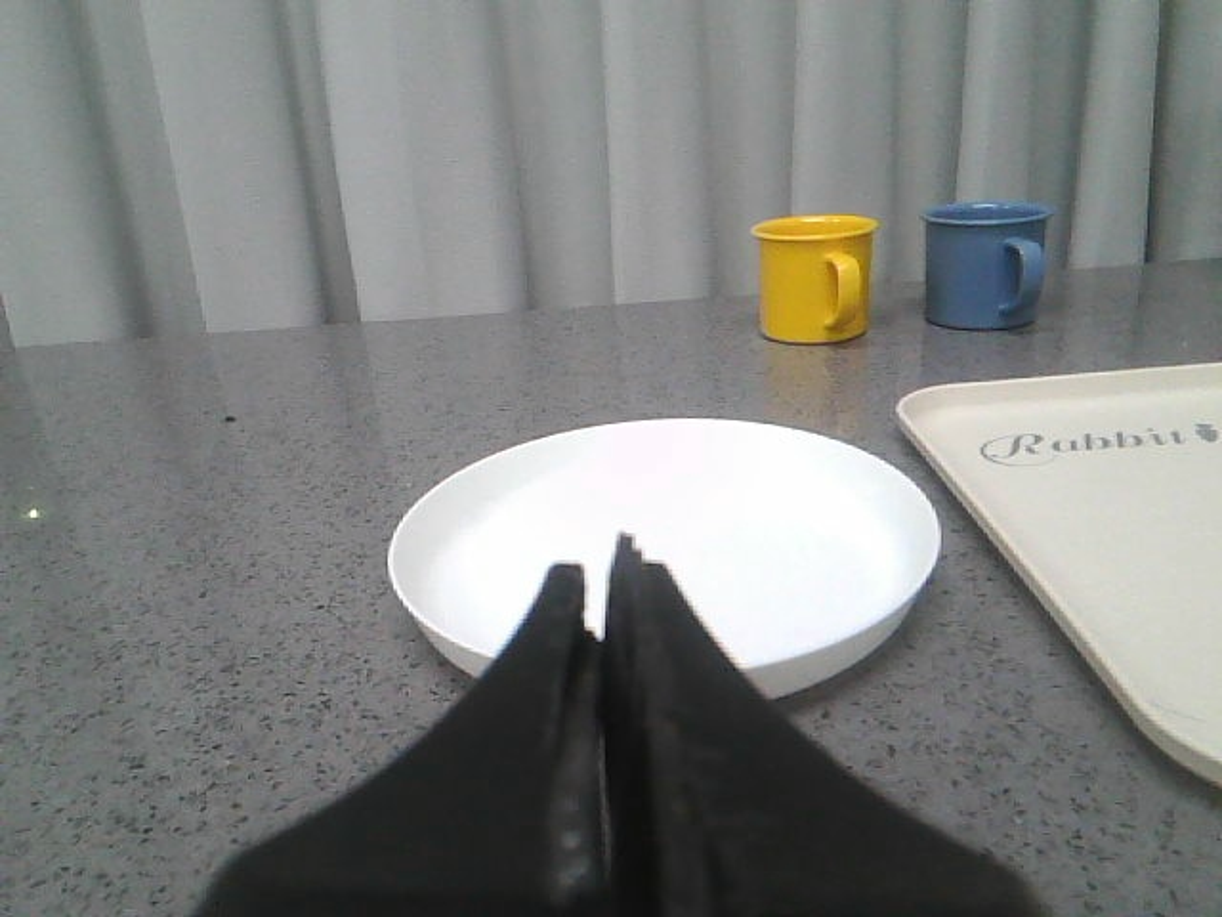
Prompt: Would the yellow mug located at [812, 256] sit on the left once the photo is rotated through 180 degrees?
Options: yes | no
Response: yes

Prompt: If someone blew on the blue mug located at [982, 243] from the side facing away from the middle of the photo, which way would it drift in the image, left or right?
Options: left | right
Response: left

